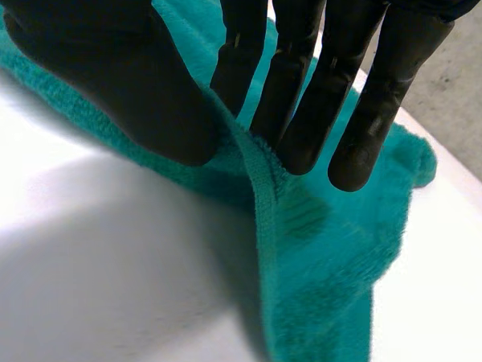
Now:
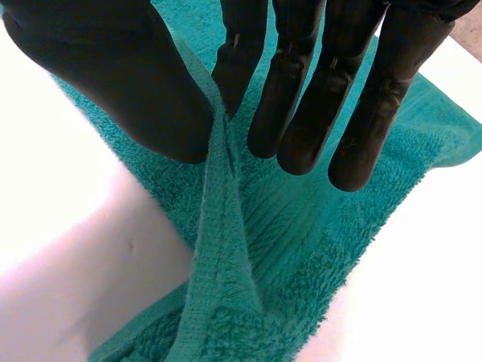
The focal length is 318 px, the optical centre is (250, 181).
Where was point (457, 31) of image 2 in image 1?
[407, 102]
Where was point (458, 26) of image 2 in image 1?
[407, 98]
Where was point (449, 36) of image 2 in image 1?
[400, 106]
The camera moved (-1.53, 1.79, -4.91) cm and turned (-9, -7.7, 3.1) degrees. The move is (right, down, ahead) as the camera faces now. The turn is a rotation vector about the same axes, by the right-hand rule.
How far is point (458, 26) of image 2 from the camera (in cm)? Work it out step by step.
In image 1: (407, 98)
Lens distortion: small
With the camera's turn undone = (407, 98) rotated by (9, 7.7, -3.1) degrees = (469, 21)
Parallax in x = 469 - 458 = 11 px
Pixels from centre = 469 - 250 = 219 px
Depth = (focal length * move right - pixels from centre * move ahead) / parallax = (318 * (-1.53) - 219 * (-4.91)) / 11 = (-486.54 - (-1075.29)) / 11 = 588.75 / 11 = 53.5 cm
